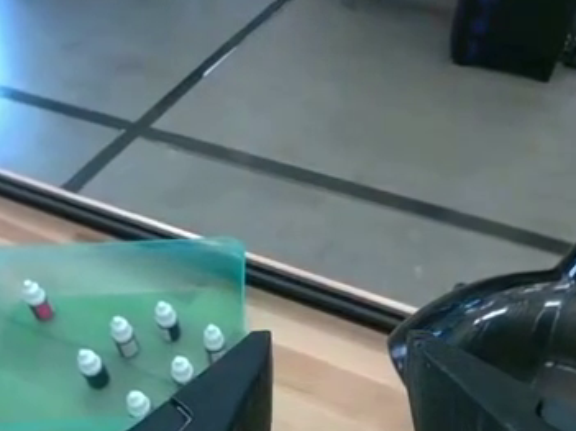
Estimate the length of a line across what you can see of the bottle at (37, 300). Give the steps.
True span ≈ 4.5 cm
Endpoints: (24, 281), (50, 319)
Apparent span = sqrt((50 - 24)^2 + (319 - 281)^2) = 46 px
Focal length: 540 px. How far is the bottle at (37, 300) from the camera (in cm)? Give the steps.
Distance = focal length * true span / apparent span = 540 * 4.5 / 46 = 52.8 cm
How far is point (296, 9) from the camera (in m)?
2.973
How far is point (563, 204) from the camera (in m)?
1.917
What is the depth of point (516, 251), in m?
1.762
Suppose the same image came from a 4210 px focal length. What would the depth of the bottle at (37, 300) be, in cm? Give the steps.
Distance = focal length * true span / apparent span = 4210 * 4.5 / 46 = 411.8 cm
